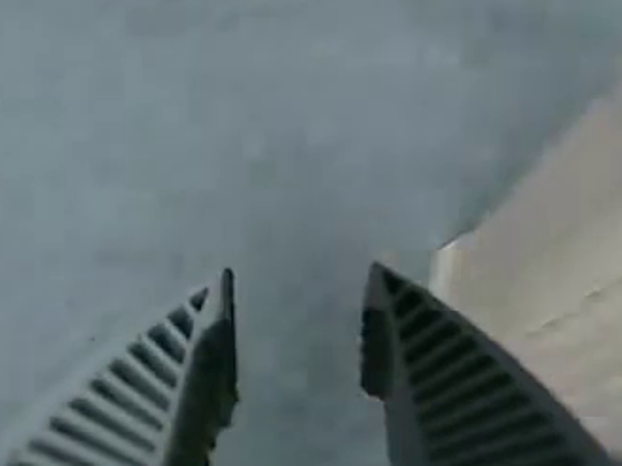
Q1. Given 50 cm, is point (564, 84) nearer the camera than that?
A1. Yes.

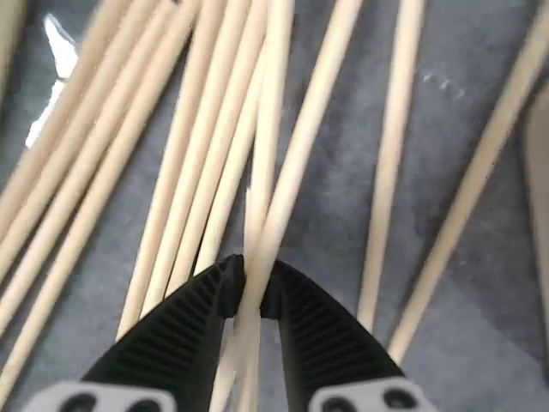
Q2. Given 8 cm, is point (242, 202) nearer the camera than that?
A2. No.

